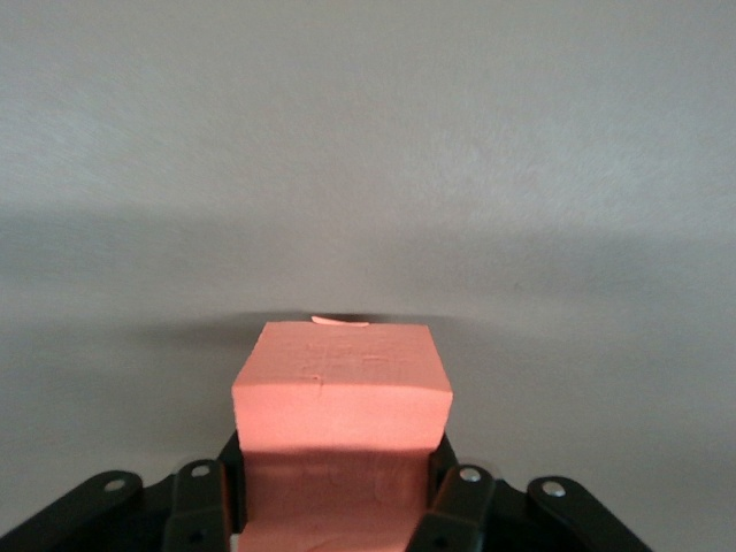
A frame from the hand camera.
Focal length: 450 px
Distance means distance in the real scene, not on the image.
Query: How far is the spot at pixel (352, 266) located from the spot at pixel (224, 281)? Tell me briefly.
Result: The distance is about 57 millimeters.
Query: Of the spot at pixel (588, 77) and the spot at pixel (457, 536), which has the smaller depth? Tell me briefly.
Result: That's the spot at pixel (457, 536).
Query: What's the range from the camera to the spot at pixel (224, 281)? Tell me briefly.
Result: Depth: 196 millimeters.
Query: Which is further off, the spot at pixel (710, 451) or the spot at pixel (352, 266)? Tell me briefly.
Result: My answer is the spot at pixel (710, 451).
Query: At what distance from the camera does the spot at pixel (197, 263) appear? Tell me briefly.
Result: About 194 millimeters.
